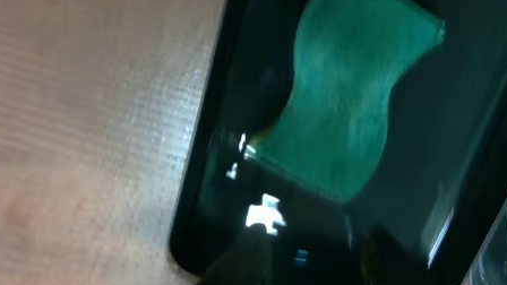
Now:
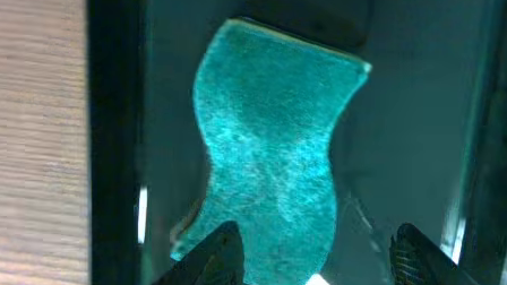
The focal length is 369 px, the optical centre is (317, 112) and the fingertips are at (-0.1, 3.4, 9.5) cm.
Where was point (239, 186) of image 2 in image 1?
[318, 108]
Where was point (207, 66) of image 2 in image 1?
out of view
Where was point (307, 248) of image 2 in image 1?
[358, 170]
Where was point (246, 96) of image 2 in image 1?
[345, 33]
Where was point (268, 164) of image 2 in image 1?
[348, 94]
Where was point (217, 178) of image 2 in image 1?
[301, 98]
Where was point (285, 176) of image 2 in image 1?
[358, 107]
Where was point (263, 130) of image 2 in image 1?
[351, 65]
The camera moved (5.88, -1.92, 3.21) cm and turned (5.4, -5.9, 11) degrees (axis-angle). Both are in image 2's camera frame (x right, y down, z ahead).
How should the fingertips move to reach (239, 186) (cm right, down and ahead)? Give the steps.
Match in image 1: (318, 108)
Lens distortion: small
Without the rotation = (318, 108) rotated by (-5.4, 5.9, -11) degrees = (359, 139)
Parallax in x = 359 - 239 = 120 px
Pixels from centre = 359 - 317 = 42 px
Depth = (focal length · move right - pixels from centre · move ahead) / parallax = (369 · 5.88 - 42 · 3.21) / 120 = (2169.72 - 134.82) / 120 = 2034.9 / 120 = 17.0 cm
Right of the camera = (x - centre x) · depth / focal length = (239 - 317) · 17.0 / 369 = -3.6 cm
Down from the camera = (y - centre y) · depth / focal length = (186 - 112) · 17.0 / 369 = 3.4 cm
Offset = (right, down, depth) - fingertips = (-3.6, 3.4, 17.0) - (-0.1, 3.4, 9.5) = (-3.5, 0.0, 7.5) cm
Between the fingers? no
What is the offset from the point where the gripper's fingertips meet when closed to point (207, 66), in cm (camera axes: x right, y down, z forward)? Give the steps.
Match in image 1: out of view, so can't triangulate
Estimated depth ≈ 15.8 cm
Right of the camera = (x - centre x) · depth / focal length = (207 - 317) · 15.8 / 369 = -4.7 cm
Down from the camera = (y - centre y) · depth / focal length = (66 - 112) · 15.8 / 369 = -2.0 cm
Offset = (right, down, depth) - fingertips = (-4.7, -2.0, 15.8) - (-0.1, 3.4, 9.5) = (-4.6, -5.4, 6.3) cm
Between the fingers? no
